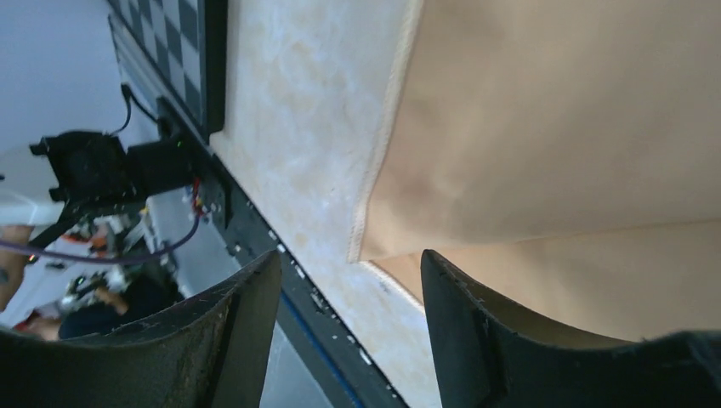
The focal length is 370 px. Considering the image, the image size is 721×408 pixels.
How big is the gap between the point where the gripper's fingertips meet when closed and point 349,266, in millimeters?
121

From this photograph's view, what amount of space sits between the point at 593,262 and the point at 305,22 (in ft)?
0.626

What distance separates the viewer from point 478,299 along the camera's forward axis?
0.307 ft

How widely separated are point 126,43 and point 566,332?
66.6 centimetres

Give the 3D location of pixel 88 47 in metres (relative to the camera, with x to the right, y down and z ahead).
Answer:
(-0.430, -0.252, 0.574)

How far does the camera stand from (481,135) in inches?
5.97

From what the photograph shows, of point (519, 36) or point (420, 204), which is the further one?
point (420, 204)

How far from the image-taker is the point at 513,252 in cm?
15.8

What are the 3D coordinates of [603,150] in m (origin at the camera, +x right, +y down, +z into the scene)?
(0.080, -0.018, 0.120)

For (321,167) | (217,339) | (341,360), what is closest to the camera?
(217,339)

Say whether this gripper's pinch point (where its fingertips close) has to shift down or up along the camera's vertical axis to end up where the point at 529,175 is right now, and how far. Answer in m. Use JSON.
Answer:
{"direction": "up", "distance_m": 0.032}

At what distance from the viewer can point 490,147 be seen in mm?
150

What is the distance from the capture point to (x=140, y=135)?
25.85 inches

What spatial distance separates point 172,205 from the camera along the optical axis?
2.160ft

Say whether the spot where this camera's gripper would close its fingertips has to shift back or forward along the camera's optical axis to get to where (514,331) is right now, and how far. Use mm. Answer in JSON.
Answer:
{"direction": "back", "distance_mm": 77}

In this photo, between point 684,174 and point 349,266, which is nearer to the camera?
point 684,174

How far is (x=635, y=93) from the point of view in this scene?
0.108 metres

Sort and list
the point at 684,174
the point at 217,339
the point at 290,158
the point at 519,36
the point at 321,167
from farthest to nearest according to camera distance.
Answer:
the point at 290,158, the point at 321,167, the point at 519,36, the point at 684,174, the point at 217,339

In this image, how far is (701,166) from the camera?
10.2 centimetres

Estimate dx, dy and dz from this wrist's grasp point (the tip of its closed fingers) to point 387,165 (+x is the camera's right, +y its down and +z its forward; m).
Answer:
(0.018, -0.043, 0.052)

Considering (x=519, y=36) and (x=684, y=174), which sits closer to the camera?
(x=684, y=174)

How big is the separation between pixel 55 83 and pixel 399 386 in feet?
2.236

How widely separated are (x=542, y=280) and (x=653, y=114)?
0.074 m

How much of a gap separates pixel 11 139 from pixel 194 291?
1.307 feet

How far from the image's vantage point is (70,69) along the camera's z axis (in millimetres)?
578

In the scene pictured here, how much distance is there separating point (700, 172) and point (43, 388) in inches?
5.84

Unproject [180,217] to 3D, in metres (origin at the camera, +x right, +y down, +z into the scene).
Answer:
(-0.311, 0.018, 0.632)
